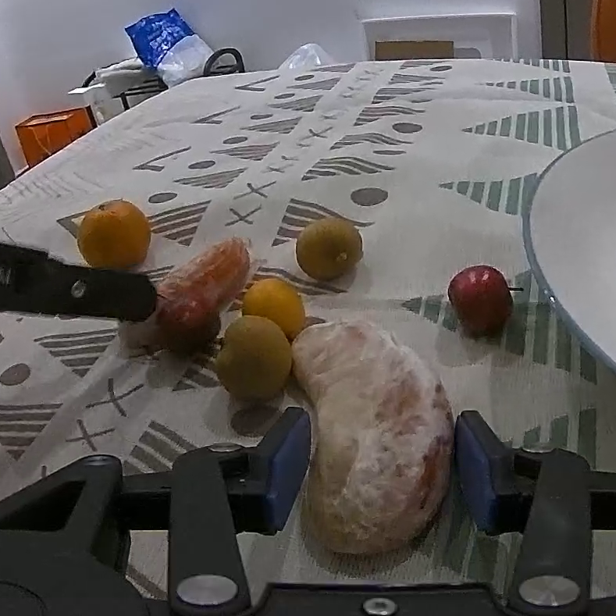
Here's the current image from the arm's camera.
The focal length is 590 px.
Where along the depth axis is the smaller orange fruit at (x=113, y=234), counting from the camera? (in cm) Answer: approximately 26.6 cm
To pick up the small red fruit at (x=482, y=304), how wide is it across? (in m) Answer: approximately 0.020 m
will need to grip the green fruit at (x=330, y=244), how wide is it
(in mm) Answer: approximately 28 mm
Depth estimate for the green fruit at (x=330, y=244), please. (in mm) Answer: approximately 236 mm
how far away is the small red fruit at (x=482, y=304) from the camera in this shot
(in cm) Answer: approximately 19.6 cm
